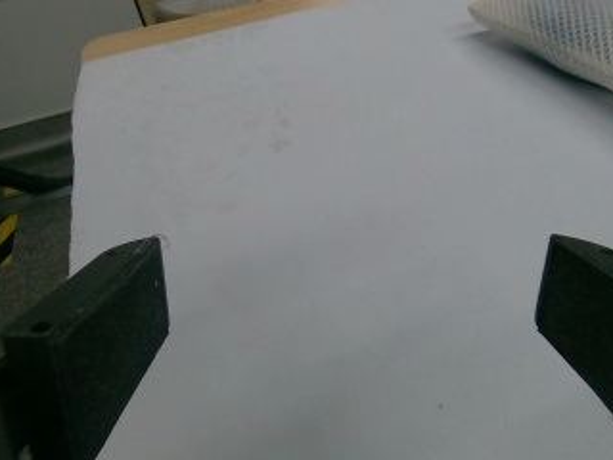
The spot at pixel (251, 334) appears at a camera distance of 6.4 inches.
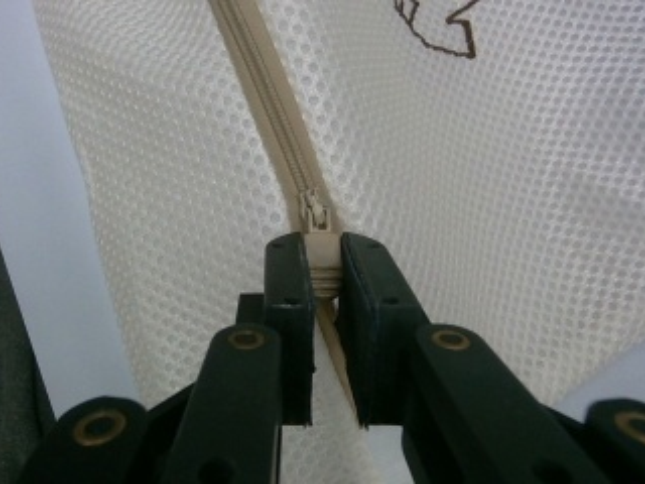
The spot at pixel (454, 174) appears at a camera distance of 6.1 inches.
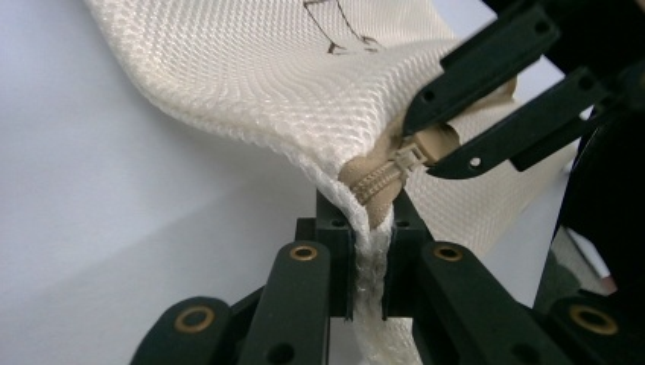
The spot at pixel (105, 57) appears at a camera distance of 5.2 inches.
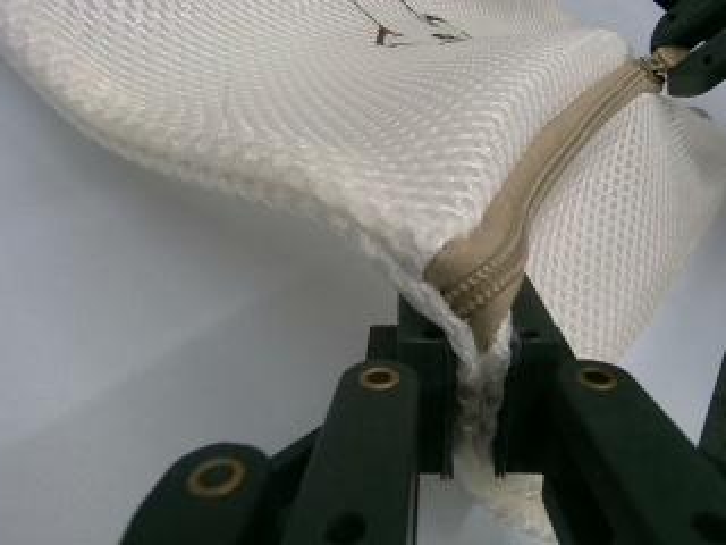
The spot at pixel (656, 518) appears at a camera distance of 1.7 inches.
